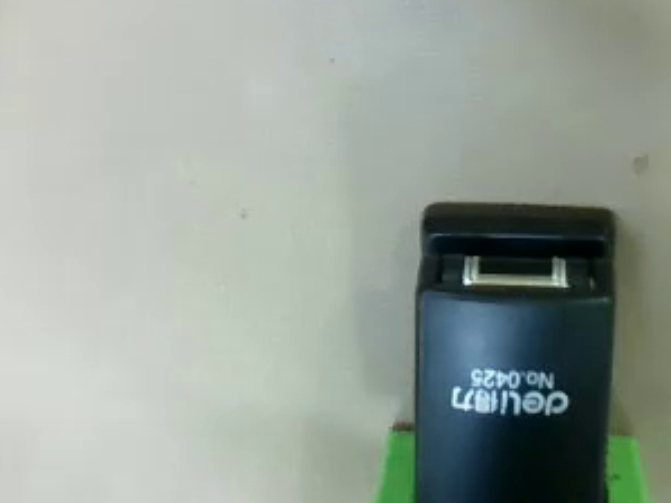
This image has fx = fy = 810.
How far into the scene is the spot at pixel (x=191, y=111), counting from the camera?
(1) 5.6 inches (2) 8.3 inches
1
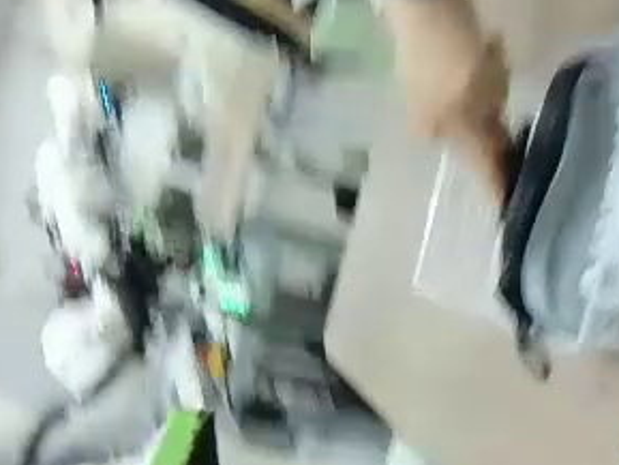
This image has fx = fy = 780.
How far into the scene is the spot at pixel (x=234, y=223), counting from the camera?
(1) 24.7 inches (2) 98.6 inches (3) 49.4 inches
2
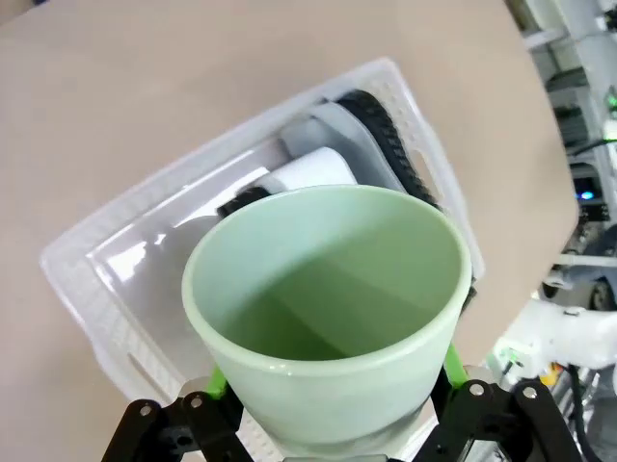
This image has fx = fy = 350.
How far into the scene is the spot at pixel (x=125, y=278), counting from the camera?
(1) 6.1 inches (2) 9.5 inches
2
